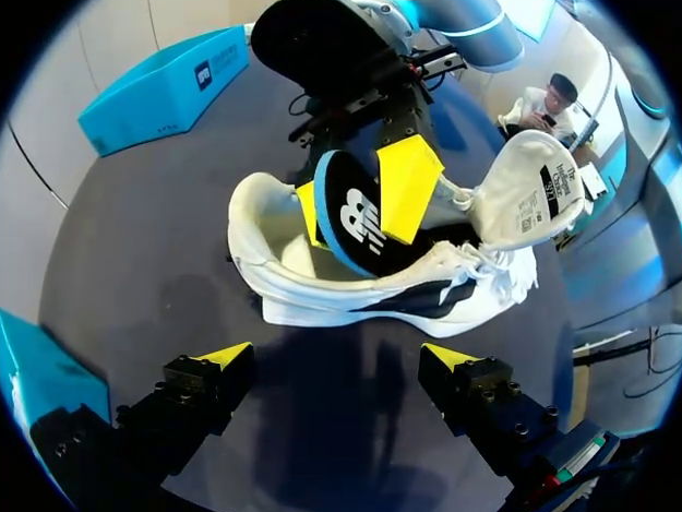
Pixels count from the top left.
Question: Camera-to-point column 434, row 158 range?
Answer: 86 mm

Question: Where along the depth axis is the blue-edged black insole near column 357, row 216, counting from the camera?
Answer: 99 mm

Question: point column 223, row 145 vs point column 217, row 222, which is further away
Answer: point column 223, row 145

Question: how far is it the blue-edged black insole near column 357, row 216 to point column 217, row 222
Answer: 193 mm

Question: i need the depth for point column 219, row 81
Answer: 338 mm

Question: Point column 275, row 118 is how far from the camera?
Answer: 315 mm

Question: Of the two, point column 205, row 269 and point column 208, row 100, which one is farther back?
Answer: point column 208, row 100

